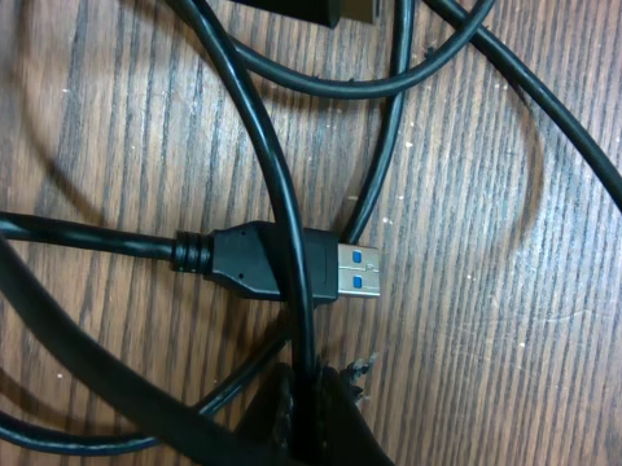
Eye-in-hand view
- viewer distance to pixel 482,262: 11 cm
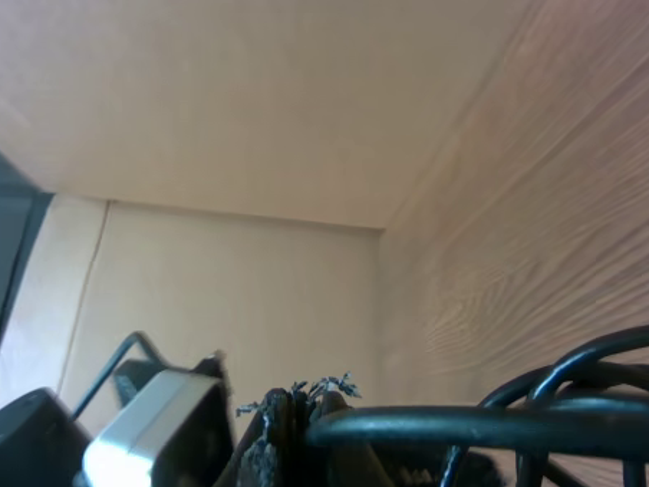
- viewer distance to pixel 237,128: 71 cm
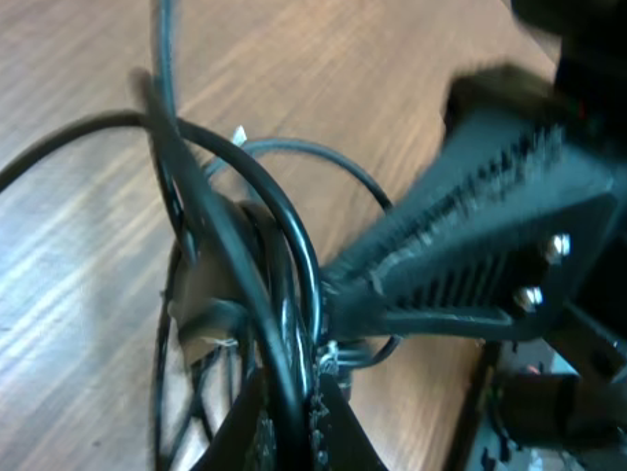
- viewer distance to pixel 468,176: 12 cm
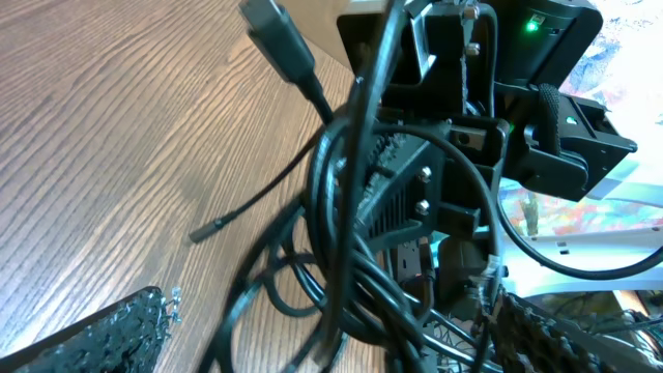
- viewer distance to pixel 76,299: 28 cm
